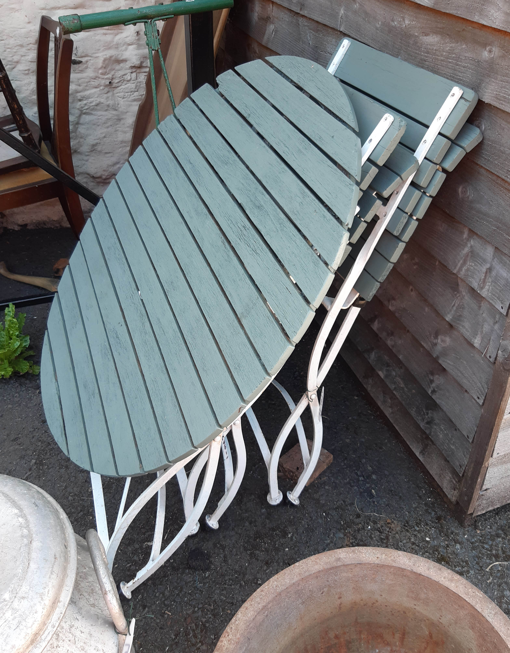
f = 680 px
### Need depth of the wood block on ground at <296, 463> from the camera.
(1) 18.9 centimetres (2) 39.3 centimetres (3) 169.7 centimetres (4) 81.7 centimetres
3

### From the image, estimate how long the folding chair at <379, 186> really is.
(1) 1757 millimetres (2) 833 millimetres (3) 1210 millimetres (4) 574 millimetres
2

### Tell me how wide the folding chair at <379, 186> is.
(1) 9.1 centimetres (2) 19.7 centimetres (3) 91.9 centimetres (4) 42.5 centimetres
4

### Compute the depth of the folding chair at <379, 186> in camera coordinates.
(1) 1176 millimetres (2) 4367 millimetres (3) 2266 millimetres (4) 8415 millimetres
1

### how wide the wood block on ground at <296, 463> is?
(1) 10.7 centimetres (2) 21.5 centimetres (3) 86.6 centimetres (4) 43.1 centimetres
1

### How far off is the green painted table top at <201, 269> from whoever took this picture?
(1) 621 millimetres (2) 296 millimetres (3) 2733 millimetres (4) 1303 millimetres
4

